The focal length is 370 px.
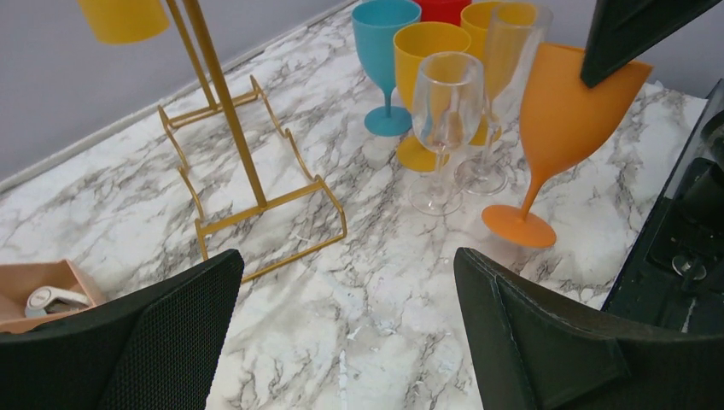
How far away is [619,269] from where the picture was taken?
395mm

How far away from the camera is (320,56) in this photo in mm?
715

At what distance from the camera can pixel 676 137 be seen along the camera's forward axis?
51.4cm

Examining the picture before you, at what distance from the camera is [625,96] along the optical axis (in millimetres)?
266

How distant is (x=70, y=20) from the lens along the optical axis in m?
0.522

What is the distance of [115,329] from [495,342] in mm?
94

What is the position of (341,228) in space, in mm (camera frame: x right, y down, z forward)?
(-29, 23, 452)

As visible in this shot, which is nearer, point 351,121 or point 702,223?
point 702,223

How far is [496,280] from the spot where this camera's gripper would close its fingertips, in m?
0.062

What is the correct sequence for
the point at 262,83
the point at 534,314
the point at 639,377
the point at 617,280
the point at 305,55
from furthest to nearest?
the point at 305,55 > the point at 262,83 > the point at 617,280 > the point at 534,314 > the point at 639,377

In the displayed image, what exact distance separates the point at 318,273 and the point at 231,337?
110 millimetres

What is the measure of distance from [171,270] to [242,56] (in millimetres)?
490

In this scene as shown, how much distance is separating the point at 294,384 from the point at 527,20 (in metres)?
0.409

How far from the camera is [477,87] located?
1.095 ft

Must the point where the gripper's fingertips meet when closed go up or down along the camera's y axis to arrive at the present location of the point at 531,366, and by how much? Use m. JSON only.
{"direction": "down", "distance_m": 0.017}

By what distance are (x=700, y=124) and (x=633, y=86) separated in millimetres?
397

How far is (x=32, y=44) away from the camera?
50.5 cm

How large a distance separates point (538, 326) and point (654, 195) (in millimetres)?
494

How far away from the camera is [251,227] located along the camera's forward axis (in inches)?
18.22

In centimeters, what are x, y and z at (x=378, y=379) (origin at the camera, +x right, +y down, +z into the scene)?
(1.2, 15.7, 34.1)

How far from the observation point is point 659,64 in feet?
1.979

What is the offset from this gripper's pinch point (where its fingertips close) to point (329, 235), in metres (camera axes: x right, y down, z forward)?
(-0.036, 0.012, 0.298)

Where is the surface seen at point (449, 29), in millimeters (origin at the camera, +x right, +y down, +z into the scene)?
(96, -205, 419)

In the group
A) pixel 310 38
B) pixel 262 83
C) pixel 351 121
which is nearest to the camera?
pixel 351 121

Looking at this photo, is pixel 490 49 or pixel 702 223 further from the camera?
pixel 702 223

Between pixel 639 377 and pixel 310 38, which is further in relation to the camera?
pixel 310 38

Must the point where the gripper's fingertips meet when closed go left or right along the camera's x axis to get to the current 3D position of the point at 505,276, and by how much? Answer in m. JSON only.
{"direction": "right", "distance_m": 0.048}
